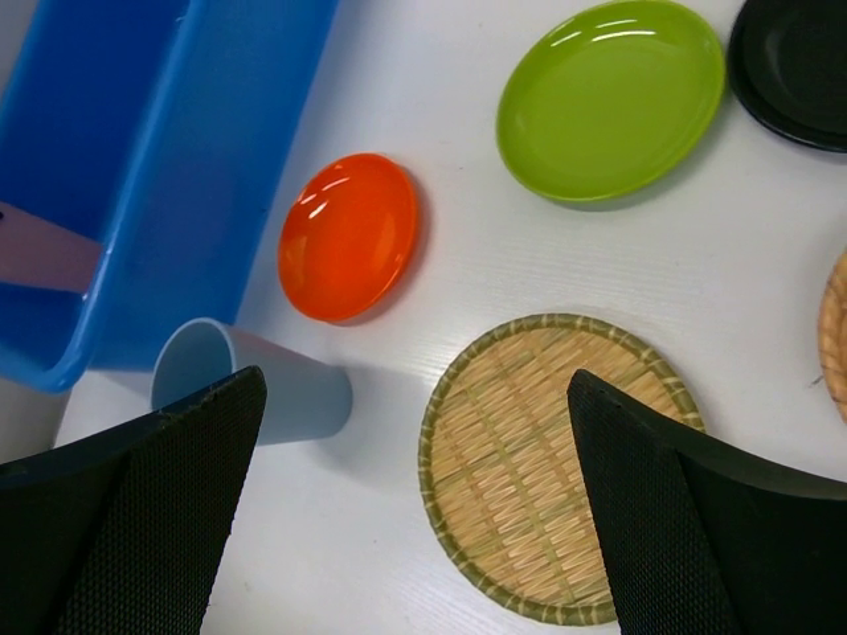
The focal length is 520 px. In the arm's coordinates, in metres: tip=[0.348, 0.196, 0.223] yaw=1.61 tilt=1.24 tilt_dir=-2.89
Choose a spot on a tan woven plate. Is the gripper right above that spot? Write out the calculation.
Tan woven plate: at (498, 463)
Going straight down, the gripper lands at: (603, 433)
Gap right in the image ~ -0.066 m
Gap up in the image ~ -0.017 m
Image right, in the arm's axes = (cos(yaw), sin(yaw)) = (cos(1.61), sin(1.61)) = (-0.039, 0.999)
Image up, in the arm's axes = (-sin(yaw), cos(yaw)) = (-0.999, -0.039)
Move = gap right * image right + gap up * image up = -0.066 * (-0.039, 0.999) + (-0.017) * (-0.999, -0.039) = (0.020, -0.065) m
New position = tip + move = (0.348, 0.196) + (0.020, -0.065) = (0.368, 0.131) m
Distance to move = sqrt(0.020**2 + (-0.065)**2) = 0.068 m
Lined up (within 0.02 m)? 0.068 >= 0.02, so no
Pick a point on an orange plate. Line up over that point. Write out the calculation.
Orange plate: at (351, 225)
Going straight down, the gripper lands at: (603, 433)
Gap right in the image ~ -0.198 m
Gap up in the image ~ 0.184 m
Image right, in the arm's axes = (cos(yaw), sin(yaw)) = (cos(1.61), sin(1.61)) = (-0.039, 0.999)
Image up, in the arm's axes = (-sin(yaw), cos(yaw)) = (-0.999, -0.039)
Move = gap right * image right + gap up * image up = -0.198 * (-0.039, 0.999) + 0.184 * (-0.999, -0.039) = (-0.176, -0.205) m
New position = tip + move = (0.348, 0.196) + (-0.176, -0.205) = (0.172, -0.009) m
Distance to move = sqrt((-0.176)**2 + (-0.205)**2) = 0.270 m
Already lined up (within 0.02 m)? 0.270 >= 0.02, so no
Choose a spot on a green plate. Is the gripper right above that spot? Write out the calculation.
Green plate: at (613, 98)
Going straight down, the gripper lands at: (603, 433)
Gap right in the image ~ 0.031 m
Gap up in the image ~ 0.223 m
Image right, in the arm's axes = (cos(yaw), sin(yaw)) = (cos(1.61), sin(1.61)) = (-0.039, 0.999)
Image up, in the arm's axes = (-sin(yaw), cos(yaw)) = (-0.999, -0.039)
Move = gap right * image right + gap up * image up = 0.031 * (-0.039, 0.999) + 0.223 * (-0.999, -0.039) = (-0.224, 0.022) m
New position = tip + move = (0.348, 0.196) + (-0.224, 0.022) = (0.124, 0.218) m
Distance to move = sqrt((-0.224)**2 + 0.022**2) = 0.225 m
Lined up (within 0.02 m)? 0.225 >= 0.02, so no
